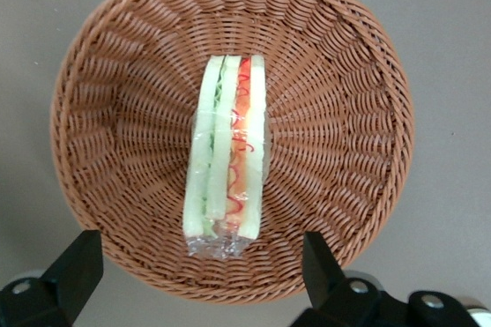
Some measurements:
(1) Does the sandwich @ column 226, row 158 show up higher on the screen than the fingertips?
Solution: Yes.
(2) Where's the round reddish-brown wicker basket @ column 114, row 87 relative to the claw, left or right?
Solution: Left.
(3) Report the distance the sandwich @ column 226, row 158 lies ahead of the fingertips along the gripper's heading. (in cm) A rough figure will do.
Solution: 7 cm.
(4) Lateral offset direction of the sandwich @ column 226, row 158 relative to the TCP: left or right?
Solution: Right.
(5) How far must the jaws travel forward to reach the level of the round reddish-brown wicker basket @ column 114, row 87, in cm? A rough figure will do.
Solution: 16 cm.
